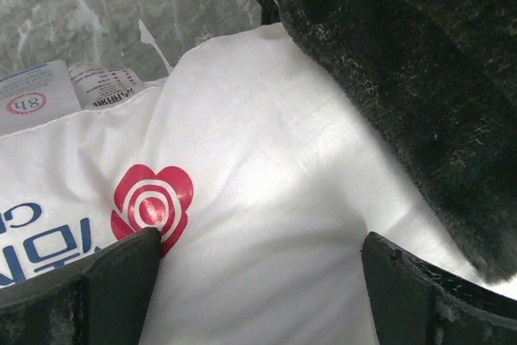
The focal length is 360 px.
What lateral offset do the fingertips have to make up to be aligned with the red swirly logo seen at (153, 200)? left by 43 mm
Would a 20 mm advance of the TCP along its approach vector fall short of the red swirly logo seen at (153, 200)? no
